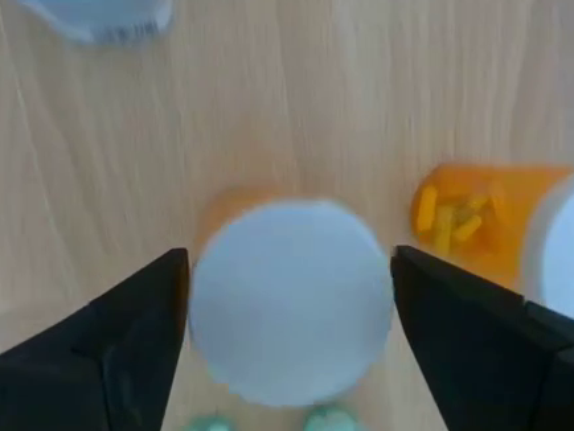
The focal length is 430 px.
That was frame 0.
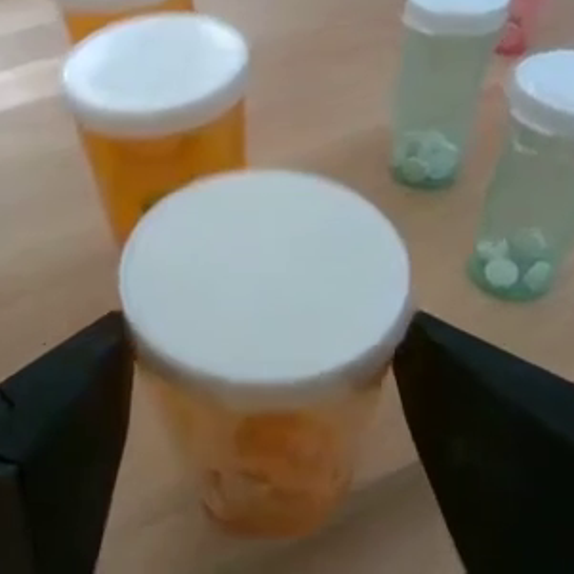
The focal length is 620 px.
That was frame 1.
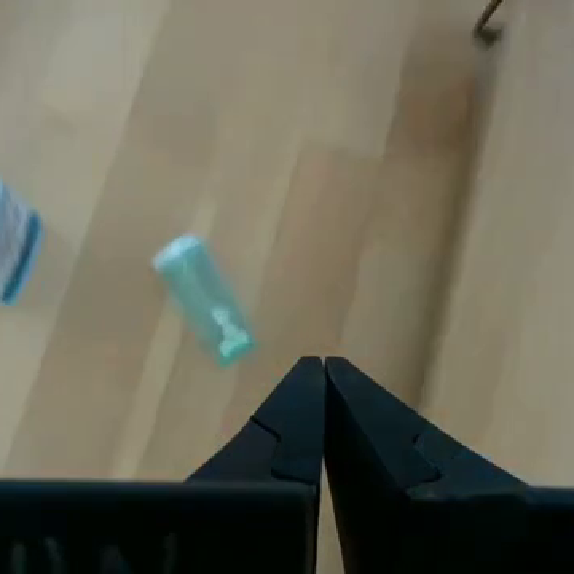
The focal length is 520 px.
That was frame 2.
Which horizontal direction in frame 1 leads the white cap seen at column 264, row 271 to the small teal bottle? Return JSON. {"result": "right"}
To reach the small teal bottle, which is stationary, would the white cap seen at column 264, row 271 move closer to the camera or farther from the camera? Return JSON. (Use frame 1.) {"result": "farther"}
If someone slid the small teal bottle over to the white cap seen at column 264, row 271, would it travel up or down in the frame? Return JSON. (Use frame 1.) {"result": "down"}
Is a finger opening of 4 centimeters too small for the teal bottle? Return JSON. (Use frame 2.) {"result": false}
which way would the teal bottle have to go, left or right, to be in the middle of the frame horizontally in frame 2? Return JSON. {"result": "right"}
